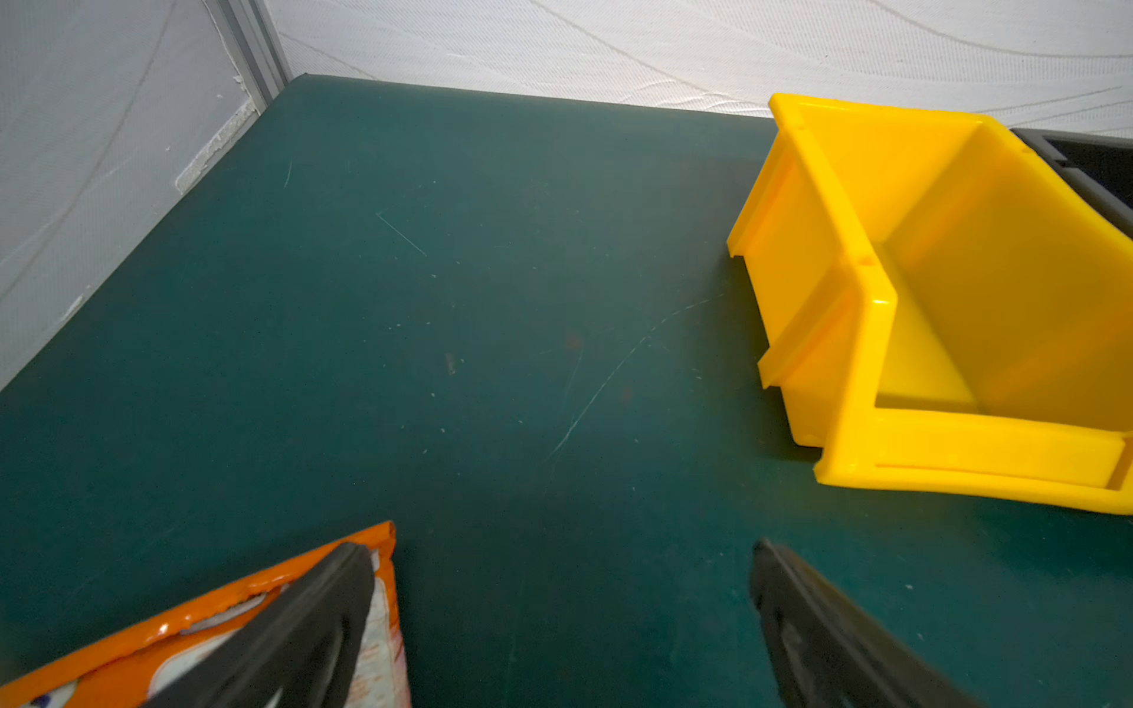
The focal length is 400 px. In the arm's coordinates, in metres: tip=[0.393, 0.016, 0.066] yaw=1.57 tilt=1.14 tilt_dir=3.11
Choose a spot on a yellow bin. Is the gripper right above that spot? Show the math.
Yellow bin: at (942, 278)
Going straight down, the gripper lands at: (550, 602)
Gap right in the picture ≈ 0.209 m
Gap up in the picture ≈ 0.137 m
Picture right, in the arm's axes = (cos(yaw), sin(yaw)) = (cos(1.57), sin(1.57)) = (0.001, 1.000)
Picture up, in the arm's axes = (-sin(yaw), cos(yaw)) = (-1.000, 0.001)
Move = gap right × picture right + gap up × picture up = 0.209 × (0.001, 1.000) + 0.137 × (-1.000, 0.001) = (-0.137, 0.209) m
New position = tip + move = (0.393, 0.016) + (-0.137, 0.209) = (0.256, 0.225) m
Distance to move = √((-0.137)² + 0.209²) = 0.250 m
Lined up (within 0.02 m)? 0.250 ≥ 0.02, so no
